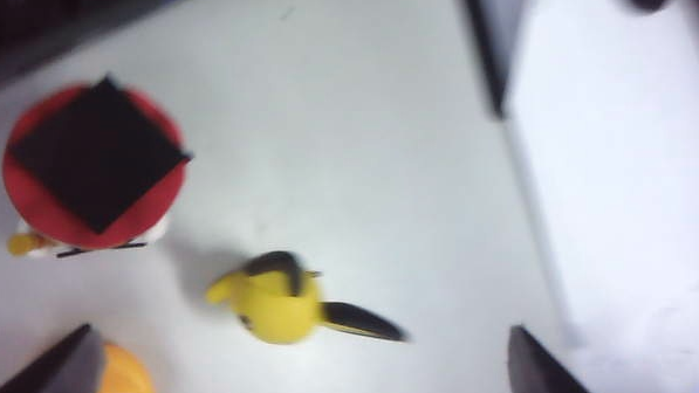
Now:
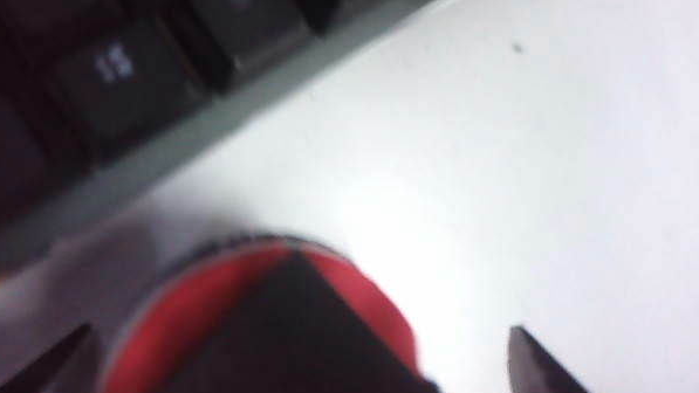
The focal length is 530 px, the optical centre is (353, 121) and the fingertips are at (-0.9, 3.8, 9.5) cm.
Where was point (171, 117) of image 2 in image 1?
[48, 23]
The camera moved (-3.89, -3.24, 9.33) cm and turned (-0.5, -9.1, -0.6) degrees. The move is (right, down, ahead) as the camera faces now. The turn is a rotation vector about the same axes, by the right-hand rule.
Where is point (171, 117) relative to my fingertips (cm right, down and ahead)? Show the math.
Match in image 1: (48, 23)
Lens distortion: small
Without the rotation = (48, 23) rotated by (0.5, 9.1, 0.6) degrees = (152, 23)
Shift in y = 23 − 117 = -94 px
Pixels from centre = 23 − 121 = -98 px
Depth = (focal length × move down − pixels from centre × move ahead) ÷ shift = (530 × (-3.24) − (-98) × 9.33) ÷ (-94) = (-1717.2 − (-914.34)) ÷ (-94) = -802.86 ÷ (-94) = 8.5 cm
Right of the camera = (x − centre x) × depth ÷ focal length = (171 − 353) × 8.5 ÷ 530 = -2.9 cm
Down from the camera = (y − centre y) × depth ÷ focal length = (117 − 121) × 8.5 ÷ 530 = -0.1 cm
From the fingertips = (right, down, depth) − fingertips = (-2.9, -0.1, 8.5) − (-0.9, 3.8, 9.5) = (-2.0, -3.9, -1.0) cm
Between the fingers? no
